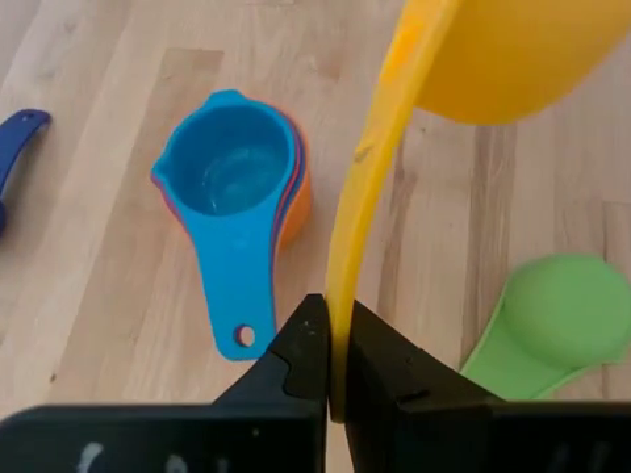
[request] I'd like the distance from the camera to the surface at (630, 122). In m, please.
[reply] Roughly 0.273 metres.
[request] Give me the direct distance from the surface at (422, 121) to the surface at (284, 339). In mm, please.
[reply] Roughly 245 millimetres.
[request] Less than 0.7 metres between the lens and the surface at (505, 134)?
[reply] Yes.
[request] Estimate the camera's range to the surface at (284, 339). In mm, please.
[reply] Roughly 77 millimetres.
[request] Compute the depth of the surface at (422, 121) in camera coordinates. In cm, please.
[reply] Roughly 28.9 centimetres.
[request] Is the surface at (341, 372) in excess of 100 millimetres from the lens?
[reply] No.
